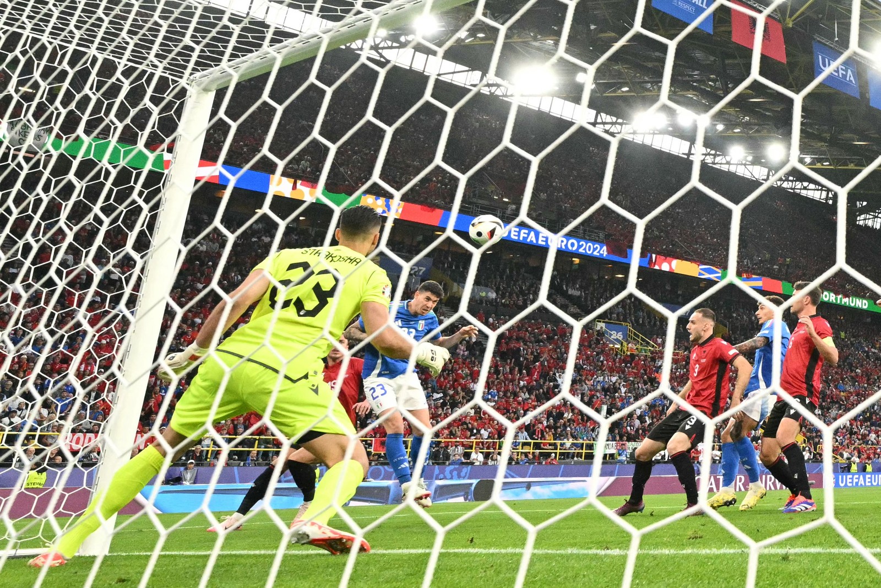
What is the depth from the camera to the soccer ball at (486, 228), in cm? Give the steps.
Edges: (468, 230), (504, 230)
True size across the line of sight ~ 21.8 cm
Apparent size = 504 - 468 = 36 px
Focal length ~ 720 px
Distance from the camera = focal length * true size / apparent size = 720 * 21.8 / 36 = 436.0 cm
